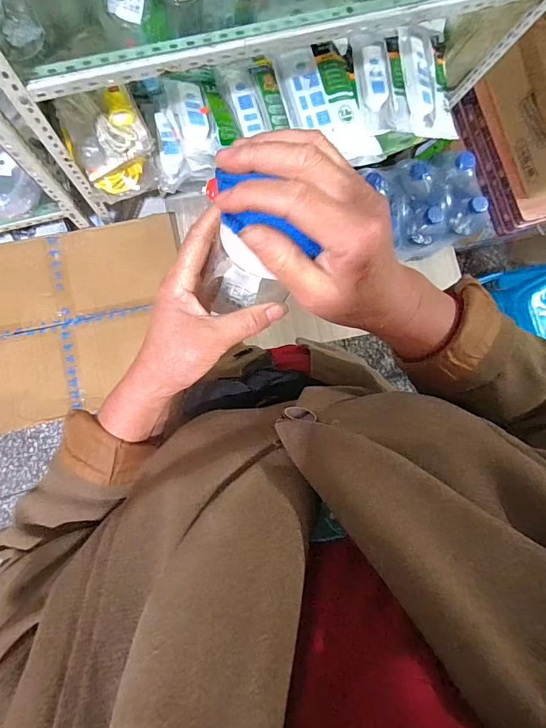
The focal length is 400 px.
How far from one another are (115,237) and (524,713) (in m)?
1.02

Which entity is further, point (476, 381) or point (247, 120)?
point (247, 120)

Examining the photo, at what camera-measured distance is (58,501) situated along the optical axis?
318 millimetres

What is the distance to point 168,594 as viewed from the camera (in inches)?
7.31

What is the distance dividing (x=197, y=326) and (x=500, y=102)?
3.579 feet

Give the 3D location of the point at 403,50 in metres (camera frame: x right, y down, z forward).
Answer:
(0.282, -0.698, 0.843)

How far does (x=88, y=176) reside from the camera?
759mm

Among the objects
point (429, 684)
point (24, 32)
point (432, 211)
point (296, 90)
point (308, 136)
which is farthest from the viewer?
point (432, 211)

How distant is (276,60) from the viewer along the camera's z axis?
78.9 centimetres

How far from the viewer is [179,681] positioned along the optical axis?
16.1 centimetres

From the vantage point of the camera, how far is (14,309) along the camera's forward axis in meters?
0.93

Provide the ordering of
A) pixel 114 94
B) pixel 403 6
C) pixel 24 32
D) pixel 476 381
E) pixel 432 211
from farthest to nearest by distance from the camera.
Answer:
pixel 432 211, pixel 114 94, pixel 403 6, pixel 24 32, pixel 476 381

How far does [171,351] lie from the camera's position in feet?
0.93

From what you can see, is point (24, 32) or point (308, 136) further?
point (24, 32)

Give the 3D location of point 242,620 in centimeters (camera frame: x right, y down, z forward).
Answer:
(-1.4, 10.2, 17.3)

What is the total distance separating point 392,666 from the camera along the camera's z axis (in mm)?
170

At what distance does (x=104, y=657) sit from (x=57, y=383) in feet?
2.92

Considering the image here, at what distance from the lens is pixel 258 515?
21.3 centimetres

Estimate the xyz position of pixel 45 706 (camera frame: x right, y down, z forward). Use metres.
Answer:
(-0.095, 0.138, 0.171)

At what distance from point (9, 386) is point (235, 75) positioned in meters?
0.88

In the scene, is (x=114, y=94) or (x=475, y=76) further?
(x=475, y=76)

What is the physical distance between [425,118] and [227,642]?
1.04 m

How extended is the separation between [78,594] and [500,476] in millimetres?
222
